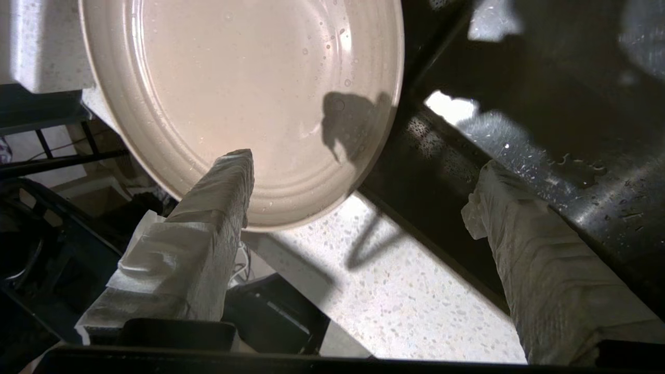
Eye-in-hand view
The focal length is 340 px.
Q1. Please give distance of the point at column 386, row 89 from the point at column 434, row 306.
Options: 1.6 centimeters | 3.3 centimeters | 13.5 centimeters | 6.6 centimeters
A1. 13.5 centimeters

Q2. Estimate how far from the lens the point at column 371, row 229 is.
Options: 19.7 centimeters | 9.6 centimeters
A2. 19.7 centimeters

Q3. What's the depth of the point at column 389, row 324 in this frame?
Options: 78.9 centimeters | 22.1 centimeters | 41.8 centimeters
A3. 22.1 centimeters

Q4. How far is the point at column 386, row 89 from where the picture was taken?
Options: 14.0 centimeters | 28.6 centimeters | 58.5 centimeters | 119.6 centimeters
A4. 14.0 centimeters

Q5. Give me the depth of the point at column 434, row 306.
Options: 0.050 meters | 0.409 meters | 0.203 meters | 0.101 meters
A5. 0.203 meters

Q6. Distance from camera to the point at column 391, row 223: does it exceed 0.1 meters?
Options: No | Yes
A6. Yes

